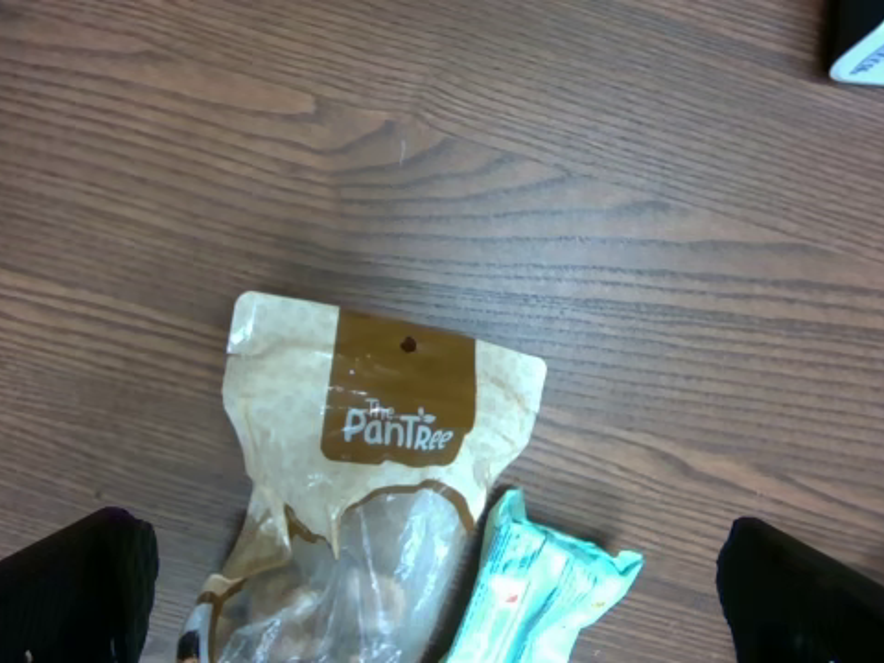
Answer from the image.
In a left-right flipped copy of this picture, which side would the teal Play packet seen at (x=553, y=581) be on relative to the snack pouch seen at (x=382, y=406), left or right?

left

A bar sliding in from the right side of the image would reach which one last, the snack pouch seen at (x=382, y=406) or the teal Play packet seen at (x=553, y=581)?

the snack pouch

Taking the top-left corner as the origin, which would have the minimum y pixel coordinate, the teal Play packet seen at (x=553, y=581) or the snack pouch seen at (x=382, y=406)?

the snack pouch

